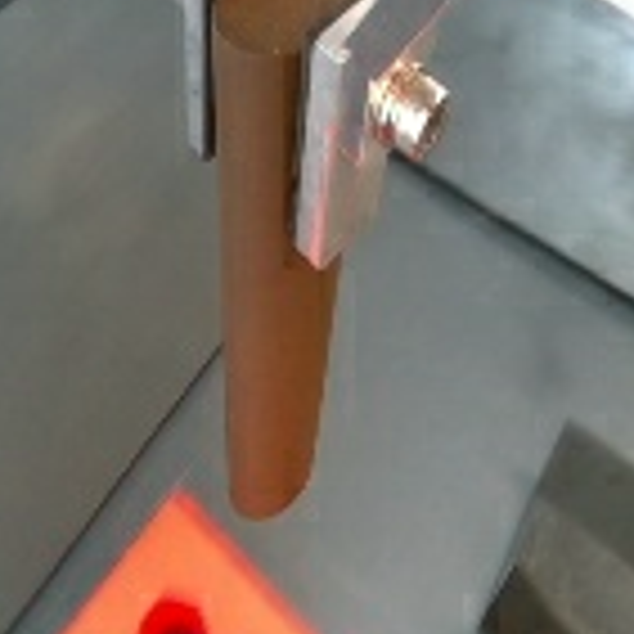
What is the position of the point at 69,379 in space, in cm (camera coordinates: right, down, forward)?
(-14.6, 2.8, 40.4)

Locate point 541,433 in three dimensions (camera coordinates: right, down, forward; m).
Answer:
(0.145, 0.057, 0.477)

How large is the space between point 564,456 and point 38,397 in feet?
1.024

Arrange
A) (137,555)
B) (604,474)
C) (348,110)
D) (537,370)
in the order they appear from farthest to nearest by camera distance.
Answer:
(537,370), (604,474), (137,555), (348,110)

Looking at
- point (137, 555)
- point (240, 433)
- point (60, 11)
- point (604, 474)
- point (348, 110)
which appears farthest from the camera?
point (604, 474)

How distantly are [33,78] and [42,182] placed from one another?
4.5 cm

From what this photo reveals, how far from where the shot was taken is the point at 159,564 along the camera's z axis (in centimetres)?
36.0

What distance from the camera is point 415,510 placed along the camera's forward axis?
444 millimetres

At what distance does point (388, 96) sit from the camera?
0.108 meters

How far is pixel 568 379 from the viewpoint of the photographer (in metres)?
0.499

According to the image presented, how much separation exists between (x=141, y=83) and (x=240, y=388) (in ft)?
0.952

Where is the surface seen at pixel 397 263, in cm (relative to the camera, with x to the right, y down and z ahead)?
(5.9, -3.0, 53.5)

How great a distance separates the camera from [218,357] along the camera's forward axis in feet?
1.584

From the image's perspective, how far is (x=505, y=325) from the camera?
51.6 centimetres

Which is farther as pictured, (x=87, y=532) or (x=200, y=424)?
(x=200, y=424)

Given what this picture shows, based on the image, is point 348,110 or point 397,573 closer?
point 348,110

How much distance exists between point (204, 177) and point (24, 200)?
0.126 m

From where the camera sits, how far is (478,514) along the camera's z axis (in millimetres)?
446

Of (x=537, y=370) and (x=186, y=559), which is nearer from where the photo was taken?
(x=186, y=559)

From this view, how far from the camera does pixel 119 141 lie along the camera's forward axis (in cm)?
42.8

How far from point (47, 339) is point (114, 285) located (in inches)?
1.97

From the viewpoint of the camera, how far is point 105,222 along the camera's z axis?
42.1cm

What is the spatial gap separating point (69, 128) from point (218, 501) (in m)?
0.193
